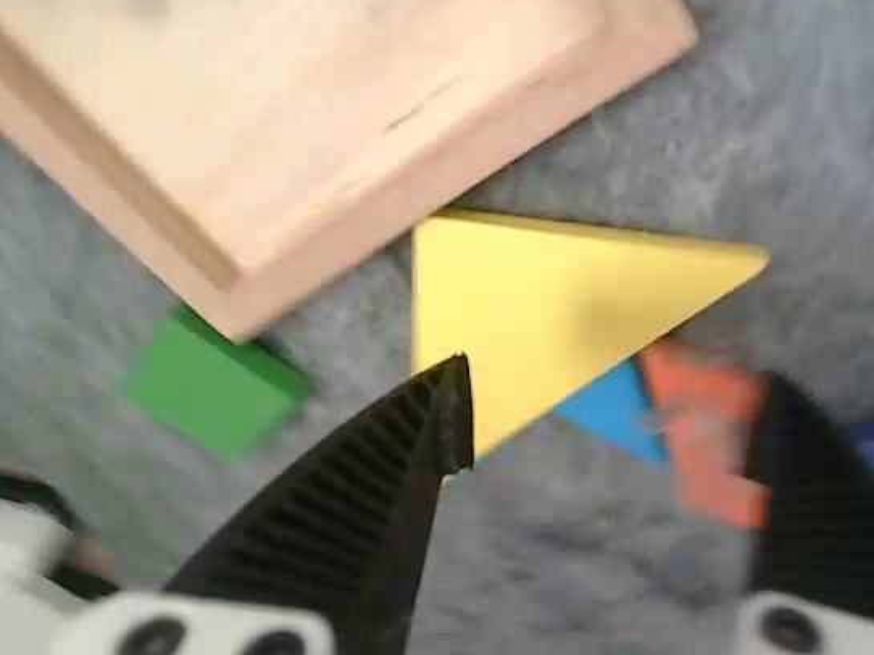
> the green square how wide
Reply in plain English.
To fit around the green square, the fingers should spread 1.4 inches.
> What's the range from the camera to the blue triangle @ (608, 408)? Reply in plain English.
The range from the camera to the blue triangle @ (608, 408) is 6.5 inches.
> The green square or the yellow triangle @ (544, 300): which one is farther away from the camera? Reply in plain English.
As for the green square and the yellow triangle @ (544, 300), the farther away is the green square.
